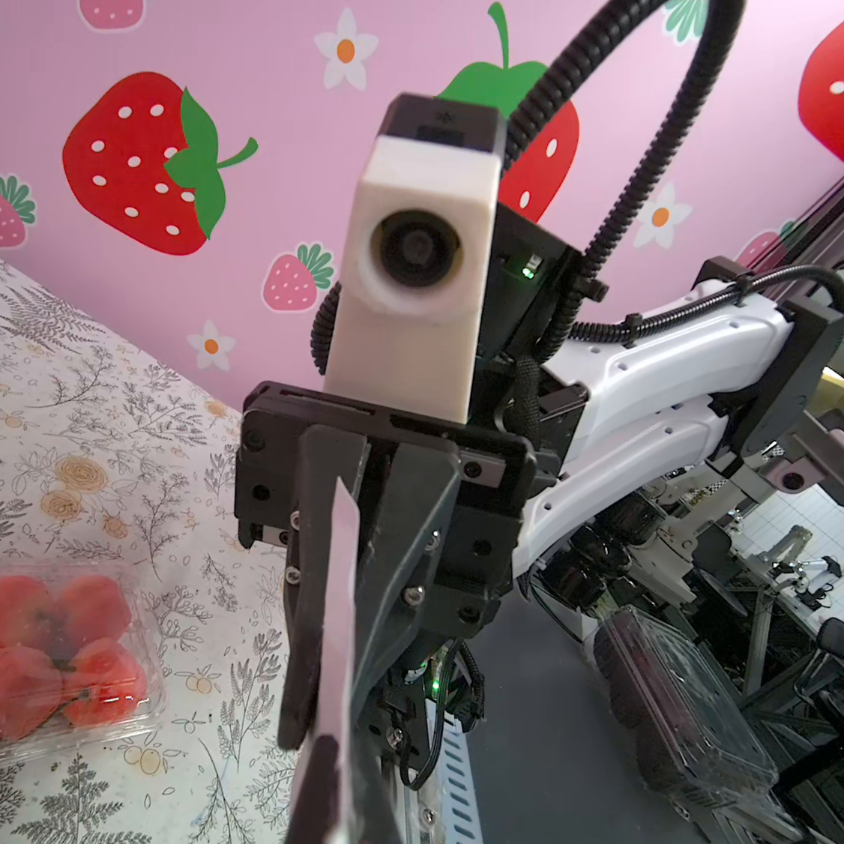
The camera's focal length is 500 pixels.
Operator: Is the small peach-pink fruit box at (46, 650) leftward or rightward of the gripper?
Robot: left
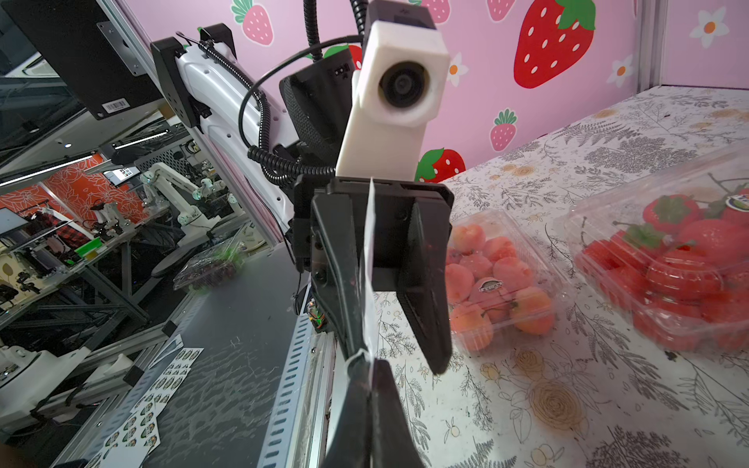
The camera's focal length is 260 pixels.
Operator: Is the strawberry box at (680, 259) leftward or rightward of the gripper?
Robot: right
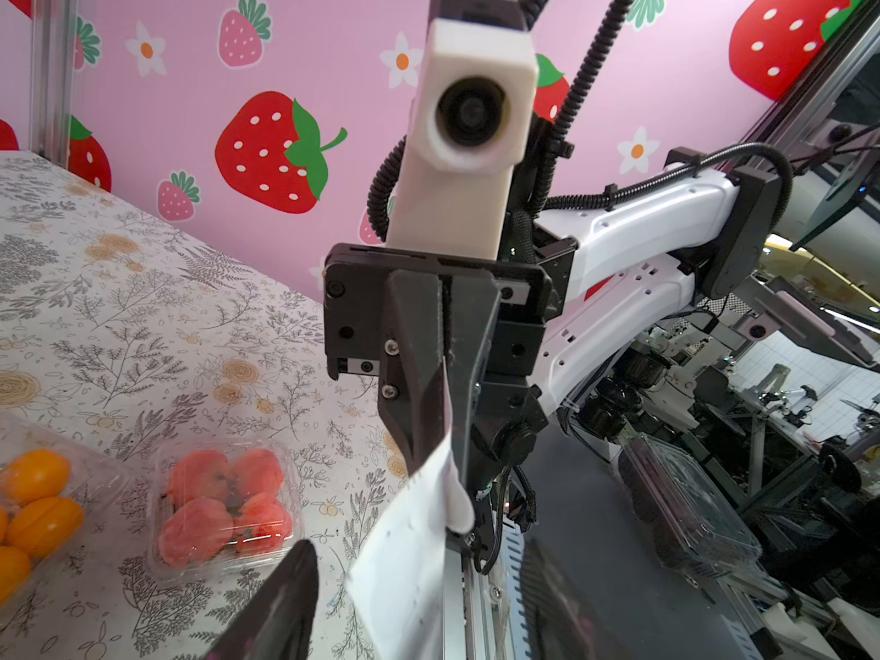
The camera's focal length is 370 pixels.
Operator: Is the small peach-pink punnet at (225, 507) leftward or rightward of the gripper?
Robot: left
